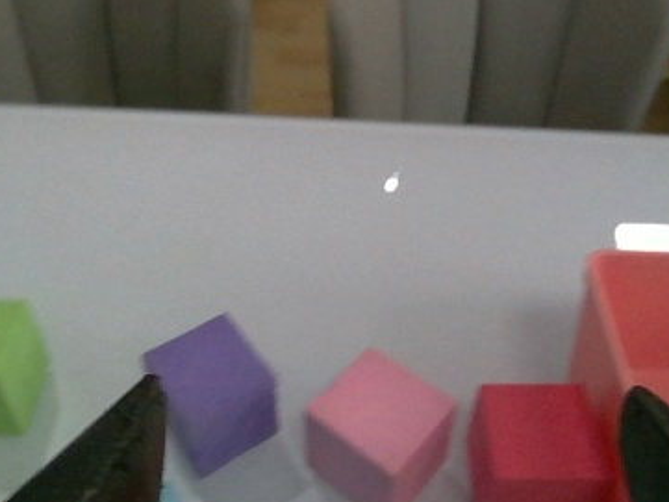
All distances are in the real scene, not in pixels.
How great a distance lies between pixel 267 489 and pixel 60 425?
0.145 m

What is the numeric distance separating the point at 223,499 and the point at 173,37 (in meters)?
0.724

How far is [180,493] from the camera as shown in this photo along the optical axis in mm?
449

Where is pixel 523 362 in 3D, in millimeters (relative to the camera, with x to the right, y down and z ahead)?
(134, 78, 523)

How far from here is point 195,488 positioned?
45.2 centimetres

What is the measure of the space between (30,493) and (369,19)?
90.6 centimetres

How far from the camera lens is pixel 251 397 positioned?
428mm

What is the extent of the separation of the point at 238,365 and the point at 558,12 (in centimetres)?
77.3

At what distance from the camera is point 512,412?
419 mm

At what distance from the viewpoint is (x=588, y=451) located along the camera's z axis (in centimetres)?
39.8

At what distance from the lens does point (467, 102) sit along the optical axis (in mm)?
1086

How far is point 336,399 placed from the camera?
0.426m

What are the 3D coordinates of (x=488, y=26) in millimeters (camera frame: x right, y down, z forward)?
(213, -312, 1020)

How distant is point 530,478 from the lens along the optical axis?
38.7 cm

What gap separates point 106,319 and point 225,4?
52.7 cm

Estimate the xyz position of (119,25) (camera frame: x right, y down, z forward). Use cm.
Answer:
(-29.8, -31.4, 101.6)

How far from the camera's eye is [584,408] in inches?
16.48

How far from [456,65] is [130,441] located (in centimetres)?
100.5
